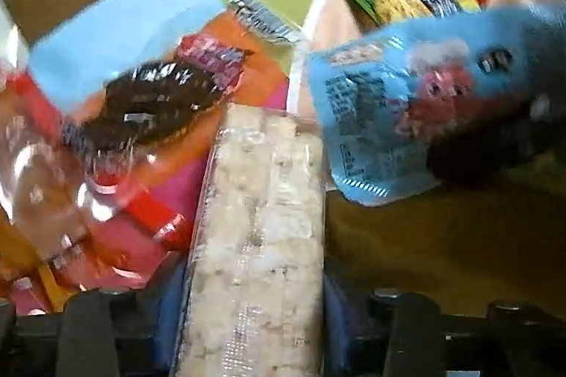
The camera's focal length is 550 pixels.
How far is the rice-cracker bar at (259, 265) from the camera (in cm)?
14.0
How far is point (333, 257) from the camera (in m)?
0.17
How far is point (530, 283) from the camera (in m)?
0.14
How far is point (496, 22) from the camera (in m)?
0.15
